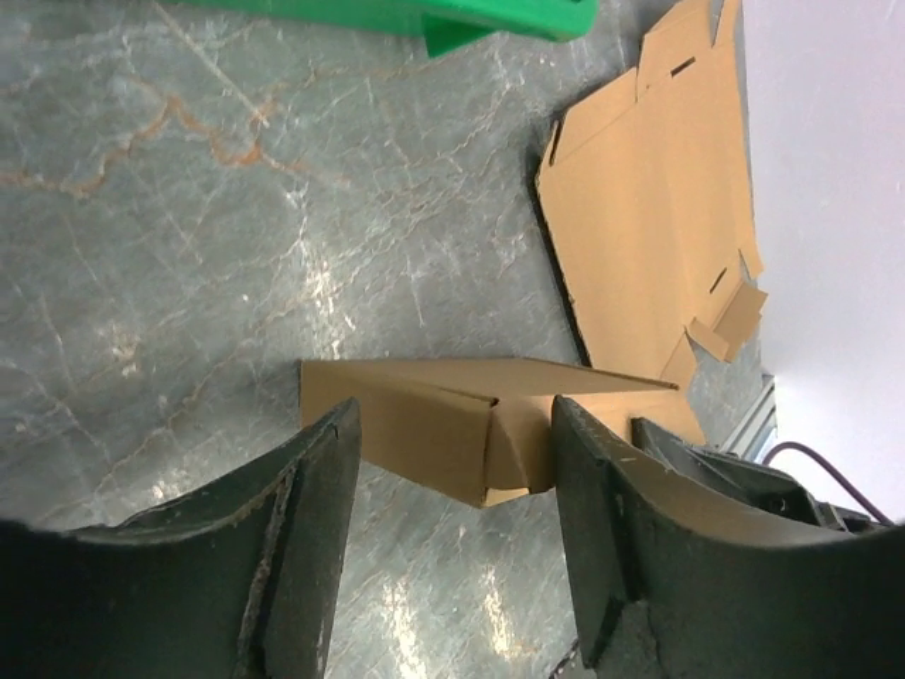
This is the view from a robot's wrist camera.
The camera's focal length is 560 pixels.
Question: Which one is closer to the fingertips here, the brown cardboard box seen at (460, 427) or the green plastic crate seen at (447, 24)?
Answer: The brown cardboard box is nearest.

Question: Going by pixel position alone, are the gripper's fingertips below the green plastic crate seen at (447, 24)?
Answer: Yes.

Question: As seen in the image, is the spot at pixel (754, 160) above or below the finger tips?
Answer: In the image, the spot at pixel (754, 160) is above the finger tips.

